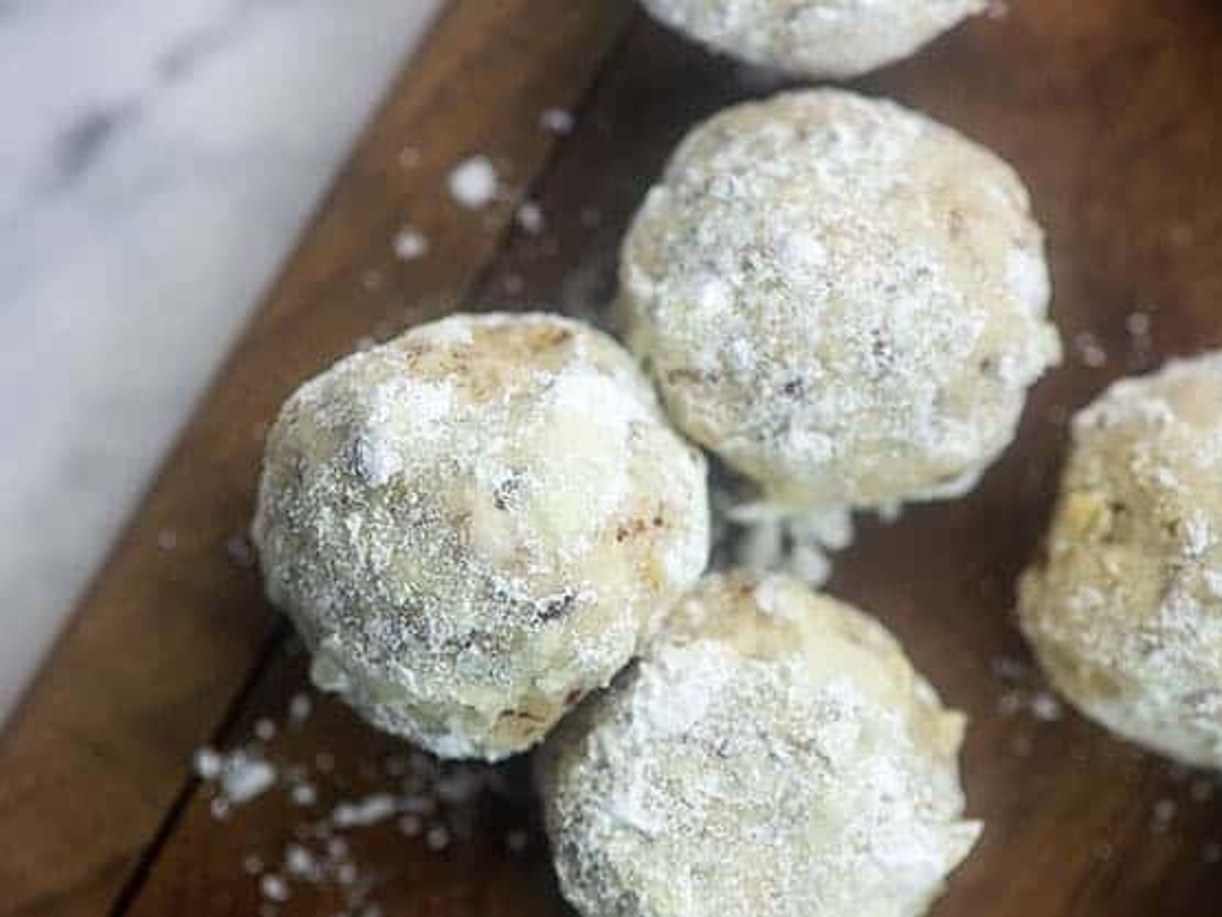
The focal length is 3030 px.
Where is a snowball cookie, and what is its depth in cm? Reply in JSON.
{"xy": [478, 526], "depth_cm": 23.4}
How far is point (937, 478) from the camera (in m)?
0.255
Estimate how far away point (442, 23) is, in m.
0.269
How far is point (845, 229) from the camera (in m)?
0.245
